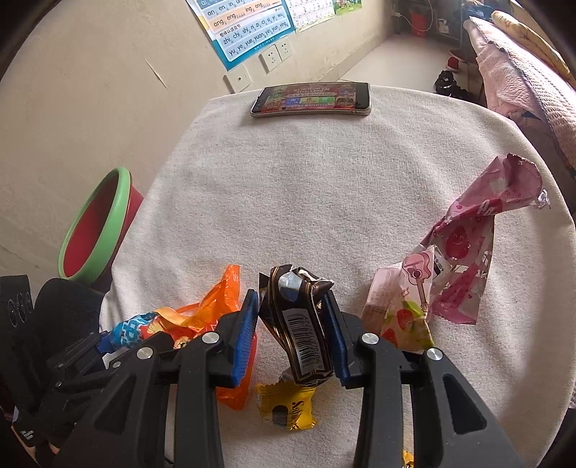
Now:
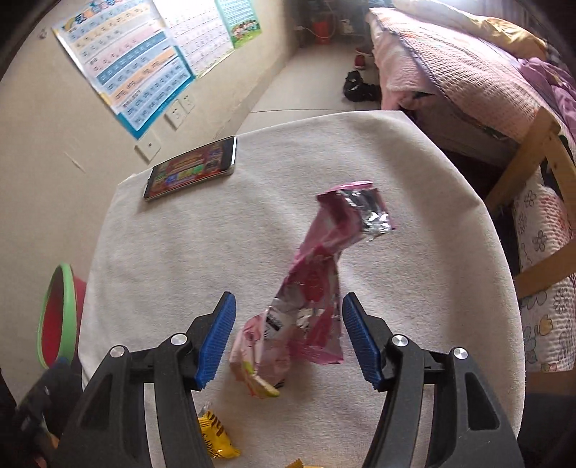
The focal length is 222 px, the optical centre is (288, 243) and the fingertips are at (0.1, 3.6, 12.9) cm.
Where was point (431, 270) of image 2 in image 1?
[533, 264]
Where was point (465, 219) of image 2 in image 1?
[560, 232]
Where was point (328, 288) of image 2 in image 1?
[478, 246]
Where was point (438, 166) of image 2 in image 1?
[547, 180]
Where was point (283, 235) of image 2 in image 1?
[426, 187]
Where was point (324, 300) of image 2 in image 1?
[468, 257]
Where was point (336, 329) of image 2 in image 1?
[479, 288]
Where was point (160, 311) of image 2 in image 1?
[259, 231]
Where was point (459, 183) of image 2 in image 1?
[560, 201]
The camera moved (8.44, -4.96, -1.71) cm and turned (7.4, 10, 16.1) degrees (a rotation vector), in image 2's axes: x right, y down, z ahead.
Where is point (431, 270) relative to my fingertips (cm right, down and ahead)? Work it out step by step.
Match in image 1: (533, 264)
Lens distortion: too large to triangulate
Depth ~ 16.5 cm
Right of the camera ~ 12.6 cm
Down from the camera ~ 2.4 cm
From the fingertips = (right, down, depth) - fingertips = (12.6, 2.4, 16.5) - (0.1, 3.6, 12.9) = (12.5, -1.2, 3.6) cm
Would closing now pinch that exact spot? no
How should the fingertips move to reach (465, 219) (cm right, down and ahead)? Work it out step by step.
Match in image 1: (560, 232)
Lens distortion: too large to triangulate
Depth ~ 15.3 cm
Right of the camera ~ 16.1 cm
Down from the camera ~ -2.1 cm
From the fingertips = (right, down, depth) - fingertips = (16.1, -2.1, 15.3) - (0.1, 3.6, 12.9) = (16.0, -5.7, 2.4) cm
Would closing now pinch that exact spot? no
